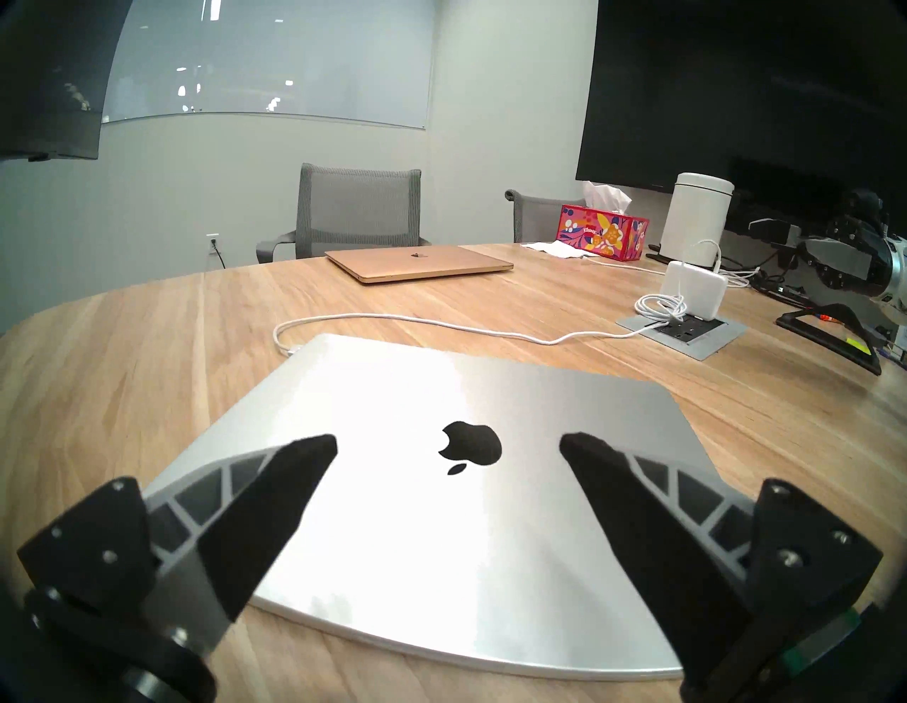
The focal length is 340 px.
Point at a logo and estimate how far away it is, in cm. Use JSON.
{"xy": [469, 446], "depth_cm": 20.1}
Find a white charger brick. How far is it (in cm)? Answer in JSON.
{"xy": [691, 294], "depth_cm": 50.9}
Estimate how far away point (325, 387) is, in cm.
24.2
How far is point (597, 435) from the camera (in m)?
0.22
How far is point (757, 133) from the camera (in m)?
0.78
